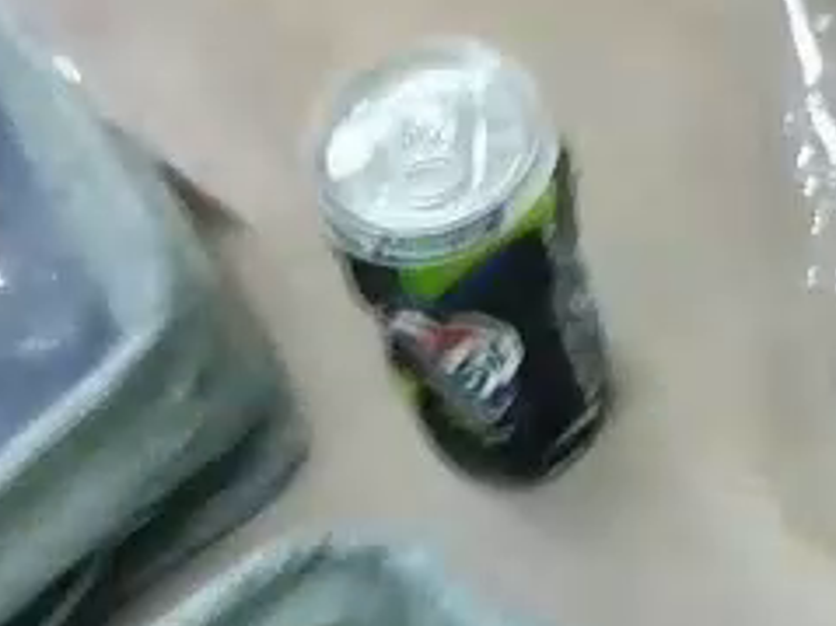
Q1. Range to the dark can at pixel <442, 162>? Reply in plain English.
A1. The dark can at pixel <442, 162> sits about 27.0 cm away.

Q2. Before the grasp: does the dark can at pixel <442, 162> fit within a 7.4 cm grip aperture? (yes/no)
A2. yes

